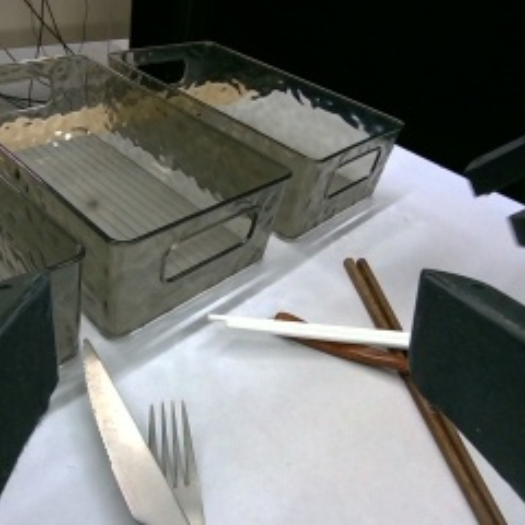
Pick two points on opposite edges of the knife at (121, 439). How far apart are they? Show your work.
Real size ≈ 1.6 cm
Opposite edges: (106, 447), (137, 431)
Apparent size = √((137 − 106)² + (447 − 431)²) = 35 px
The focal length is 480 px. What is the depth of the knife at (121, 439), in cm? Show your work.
Depth = focal length × real size / apparent size = 480 × 1.6 / 35 = 21.9 cm
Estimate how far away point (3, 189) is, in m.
0.288
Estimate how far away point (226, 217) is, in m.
0.296
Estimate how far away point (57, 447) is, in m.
0.234
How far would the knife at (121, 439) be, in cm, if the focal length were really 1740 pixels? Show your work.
Depth = focal length × real size / apparent size = 1740 × 1.6 / 35 = 79.5 cm
